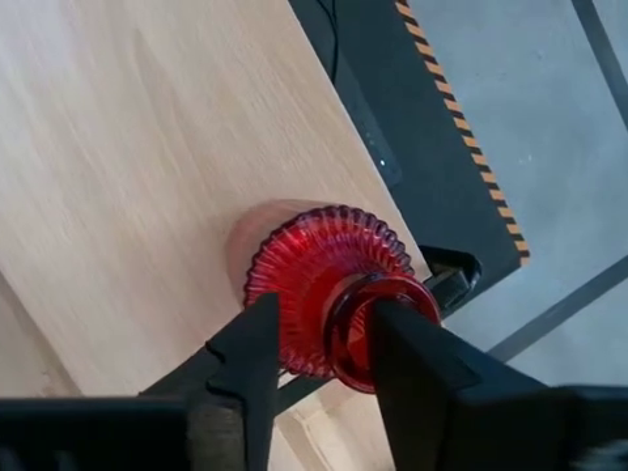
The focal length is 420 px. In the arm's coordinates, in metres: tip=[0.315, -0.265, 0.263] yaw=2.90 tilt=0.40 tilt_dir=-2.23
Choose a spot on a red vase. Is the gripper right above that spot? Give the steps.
Red vase: at (330, 259)
Spot straight below the gripper: (309, 298)
Gap right in the image: about 0.008 m
Gap up in the image: about 0.011 m
Image right, in the arm's axes = (cos(yaw), sin(yaw)) = (cos(2.90), sin(2.90)) = (-0.971, 0.239)
Image up, in the arm's axes = (-sin(yaw), cos(yaw)) = (-0.239, -0.971)
Move = gap right * image right + gap up * image up = 0.008 * (-0.971, 0.239) + 0.011 * (-0.239, -0.971) = (-0.010, -0.009) m
Target = tip + move = (0.315, -0.265) + (-0.010, -0.009) = (0.305, -0.274) m
Length of the move = sqrt((-0.010)^2 + (-0.009)^2) = 0.013 m
Lined up (within 0.02 m)? 0.013 < 0.02, so yes
